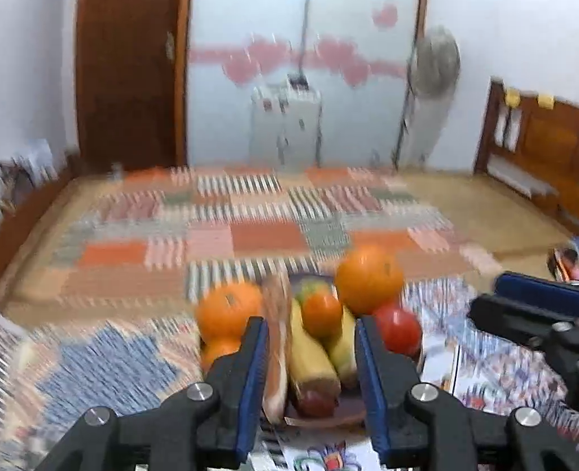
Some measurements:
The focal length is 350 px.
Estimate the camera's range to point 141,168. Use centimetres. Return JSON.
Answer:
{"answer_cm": 257}
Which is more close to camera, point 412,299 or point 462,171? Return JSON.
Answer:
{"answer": "point 412,299"}
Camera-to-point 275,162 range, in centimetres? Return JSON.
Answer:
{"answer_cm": 184}
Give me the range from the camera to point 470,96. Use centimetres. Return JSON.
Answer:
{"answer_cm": 163}
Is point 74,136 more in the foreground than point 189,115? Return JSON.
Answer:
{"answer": false}
